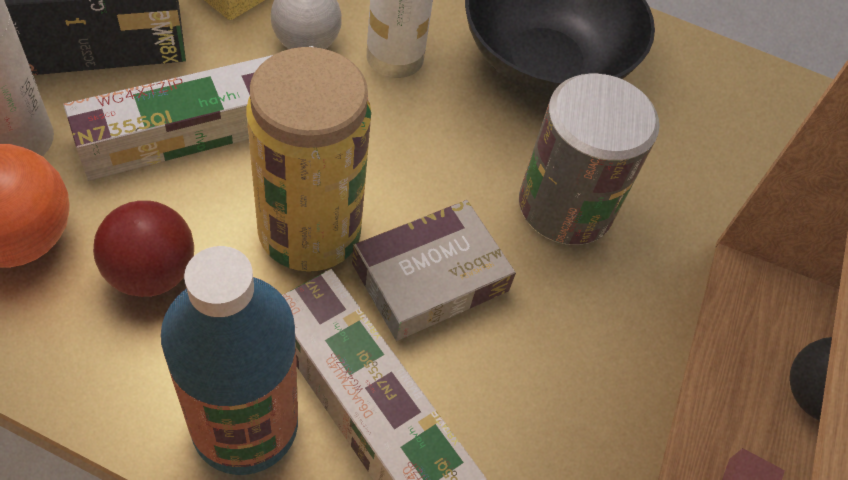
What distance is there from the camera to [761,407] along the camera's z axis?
0.59 meters

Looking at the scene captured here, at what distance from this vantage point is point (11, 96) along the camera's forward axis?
581mm

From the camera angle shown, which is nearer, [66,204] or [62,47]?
[66,204]

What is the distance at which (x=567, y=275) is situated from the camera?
2.080 feet

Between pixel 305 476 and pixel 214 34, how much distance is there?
380mm

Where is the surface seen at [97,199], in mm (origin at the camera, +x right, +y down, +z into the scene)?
(-233, -29, 626)

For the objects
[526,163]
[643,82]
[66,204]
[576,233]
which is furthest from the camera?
[643,82]

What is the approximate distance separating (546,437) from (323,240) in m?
0.19

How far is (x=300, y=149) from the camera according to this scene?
0.50 meters

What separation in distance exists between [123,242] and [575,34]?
42.7 centimetres

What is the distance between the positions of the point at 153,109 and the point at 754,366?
17.99 inches

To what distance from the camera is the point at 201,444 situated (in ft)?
1.66

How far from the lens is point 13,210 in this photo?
53.9cm

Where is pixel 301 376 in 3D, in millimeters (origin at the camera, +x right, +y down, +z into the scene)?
(-80, 89, 570)

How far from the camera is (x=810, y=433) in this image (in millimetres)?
581

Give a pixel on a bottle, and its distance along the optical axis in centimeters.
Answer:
(233, 363), 41.7 centimeters

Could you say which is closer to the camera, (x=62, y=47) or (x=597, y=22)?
(x=62, y=47)

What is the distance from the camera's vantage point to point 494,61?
0.68 meters

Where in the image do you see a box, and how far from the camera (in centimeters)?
(162, 119), 62.0 centimeters
